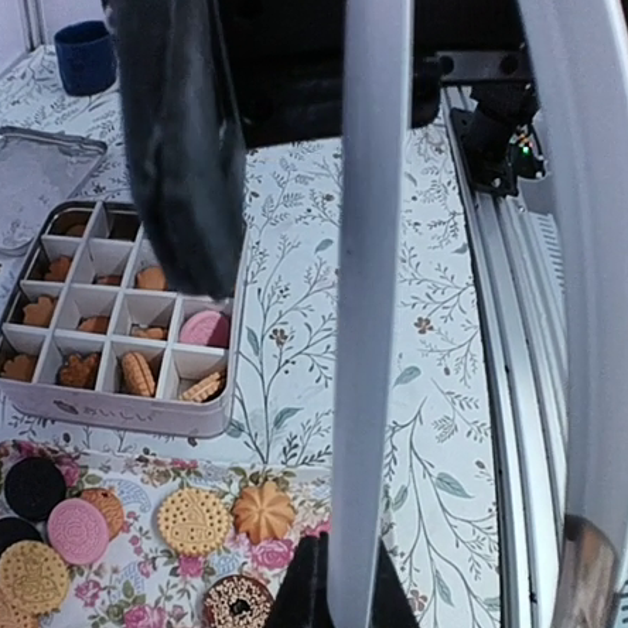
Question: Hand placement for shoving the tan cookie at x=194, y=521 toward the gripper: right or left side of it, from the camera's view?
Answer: Left

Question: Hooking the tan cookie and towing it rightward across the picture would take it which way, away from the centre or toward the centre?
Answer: Toward the centre

